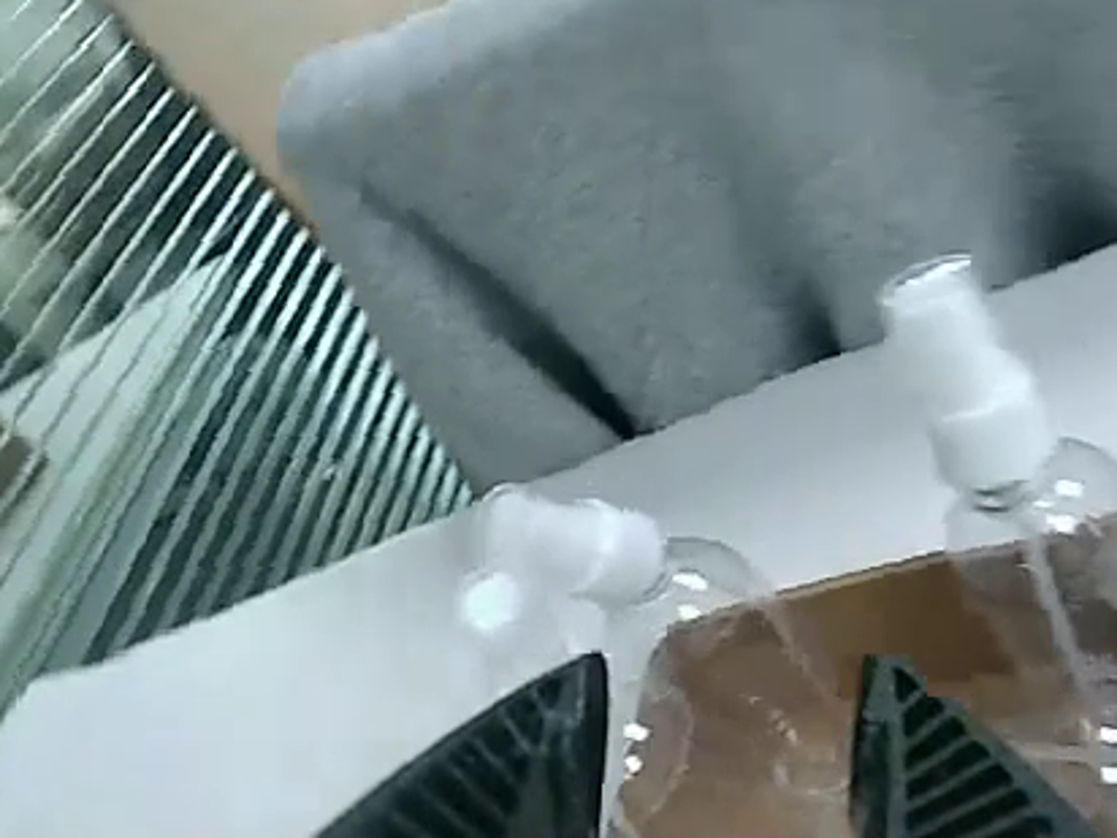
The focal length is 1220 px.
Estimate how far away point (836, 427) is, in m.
0.478
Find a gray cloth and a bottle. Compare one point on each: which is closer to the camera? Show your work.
Gray cloth: pixel (622, 185), depth ≈ 48.6 cm
Bottle: pixel (1096, 570), depth ≈ 25.6 cm
Depths: 25.6 < 48.6
Closer: bottle
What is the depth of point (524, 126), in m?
0.475
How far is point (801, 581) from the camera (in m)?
0.426
